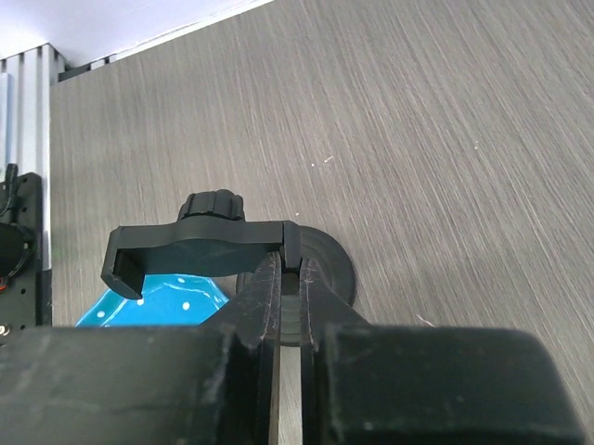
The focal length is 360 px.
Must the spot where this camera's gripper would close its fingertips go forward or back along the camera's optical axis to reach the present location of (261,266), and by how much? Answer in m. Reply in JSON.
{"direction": "back", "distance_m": 0.023}

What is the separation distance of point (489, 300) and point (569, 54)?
0.862 ft

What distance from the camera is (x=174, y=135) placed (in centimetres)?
42.7

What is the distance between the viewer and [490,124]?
0.353 metres

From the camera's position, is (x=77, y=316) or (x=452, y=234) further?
(x=77, y=316)

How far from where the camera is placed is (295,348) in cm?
32.8

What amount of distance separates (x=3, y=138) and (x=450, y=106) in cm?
55.7

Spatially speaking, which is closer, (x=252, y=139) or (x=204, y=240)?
(x=204, y=240)

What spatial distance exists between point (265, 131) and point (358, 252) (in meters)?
0.171

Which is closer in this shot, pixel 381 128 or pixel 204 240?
pixel 204 240

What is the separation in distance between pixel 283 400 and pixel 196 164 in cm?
26.1

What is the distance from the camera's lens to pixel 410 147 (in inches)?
14.30

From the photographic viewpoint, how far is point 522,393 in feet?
0.099

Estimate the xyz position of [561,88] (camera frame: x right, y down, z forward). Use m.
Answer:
(0.256, -0.130, 0.350)

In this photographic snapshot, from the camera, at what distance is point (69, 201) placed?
430 millimetres

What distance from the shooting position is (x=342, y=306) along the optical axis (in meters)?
0.092

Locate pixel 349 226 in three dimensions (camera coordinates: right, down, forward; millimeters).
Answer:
(49, 5, 352)

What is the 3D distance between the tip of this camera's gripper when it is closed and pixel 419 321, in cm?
20.8

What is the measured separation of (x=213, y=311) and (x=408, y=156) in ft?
0.796

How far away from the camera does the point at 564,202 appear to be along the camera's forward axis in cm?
31.8

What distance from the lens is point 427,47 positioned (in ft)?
1.293

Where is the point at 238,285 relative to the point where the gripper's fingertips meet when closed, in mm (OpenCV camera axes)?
(-55, 43, 204)

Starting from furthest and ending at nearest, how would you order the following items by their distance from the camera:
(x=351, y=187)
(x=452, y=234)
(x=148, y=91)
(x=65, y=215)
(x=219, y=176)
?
(x=148, y=91) → (x=65, y=215) → (x=219, y=176) → (x=351, y=187) → (x=452, y=234)

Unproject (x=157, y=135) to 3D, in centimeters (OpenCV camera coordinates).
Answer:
(-16.8, -10.3, 43.2)

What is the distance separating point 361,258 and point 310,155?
0.399 feet

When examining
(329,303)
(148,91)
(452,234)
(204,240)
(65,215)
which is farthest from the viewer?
(148,91)

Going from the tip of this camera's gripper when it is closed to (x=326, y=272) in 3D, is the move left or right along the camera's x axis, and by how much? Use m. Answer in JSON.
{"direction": "right", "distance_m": 0.028}
